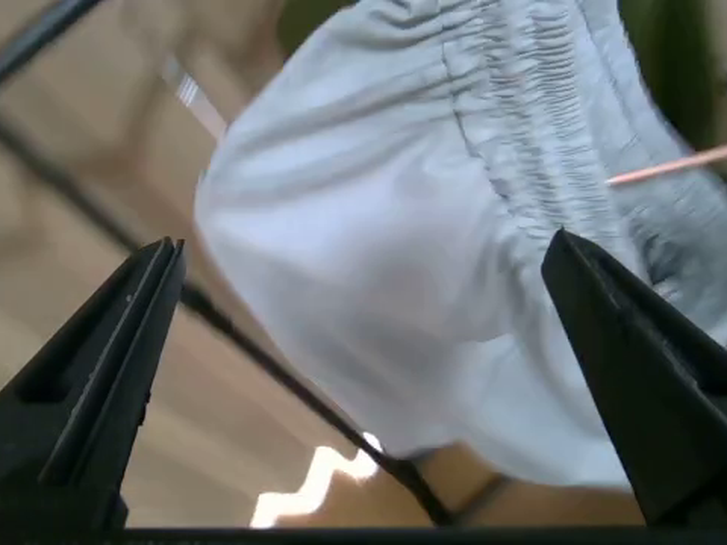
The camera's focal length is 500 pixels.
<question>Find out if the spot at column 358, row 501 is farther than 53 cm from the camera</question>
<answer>yes</answer>
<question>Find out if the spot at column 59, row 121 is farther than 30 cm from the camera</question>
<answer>yes</answer>
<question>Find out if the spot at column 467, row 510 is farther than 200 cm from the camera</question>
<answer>no</answer>
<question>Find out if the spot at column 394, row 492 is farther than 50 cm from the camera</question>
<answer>yes</answer>
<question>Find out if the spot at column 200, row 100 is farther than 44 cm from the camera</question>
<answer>yes</answer>
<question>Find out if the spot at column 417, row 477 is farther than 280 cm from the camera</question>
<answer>no</answer>
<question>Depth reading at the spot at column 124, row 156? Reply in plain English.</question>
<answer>The depth is 66.0 cm.</answer>
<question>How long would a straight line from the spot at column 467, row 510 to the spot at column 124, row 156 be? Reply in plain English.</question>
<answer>Straight line: 96.8 cm.</answer>
